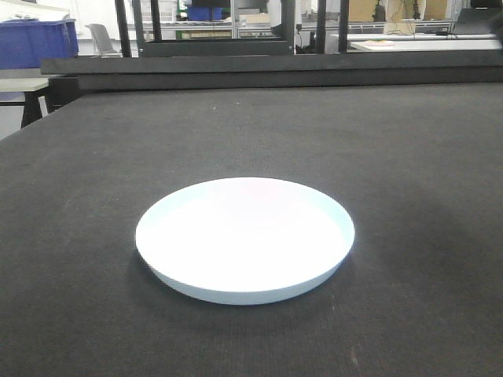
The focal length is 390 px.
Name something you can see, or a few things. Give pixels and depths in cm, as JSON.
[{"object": "blue storage crate background", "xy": [24, 43], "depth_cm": 154.7}, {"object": "black metal frame rack", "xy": [159, 47], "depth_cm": 175.5}]
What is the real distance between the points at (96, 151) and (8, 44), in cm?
128.5
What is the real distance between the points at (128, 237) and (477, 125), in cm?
60.6
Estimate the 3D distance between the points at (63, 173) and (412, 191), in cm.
43.6
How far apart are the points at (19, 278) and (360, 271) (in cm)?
26.9
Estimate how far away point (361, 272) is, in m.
0.304
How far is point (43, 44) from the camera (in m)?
1.546
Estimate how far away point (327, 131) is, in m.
0.653
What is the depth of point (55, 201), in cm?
43.1
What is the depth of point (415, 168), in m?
0.501
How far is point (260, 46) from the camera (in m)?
1.747
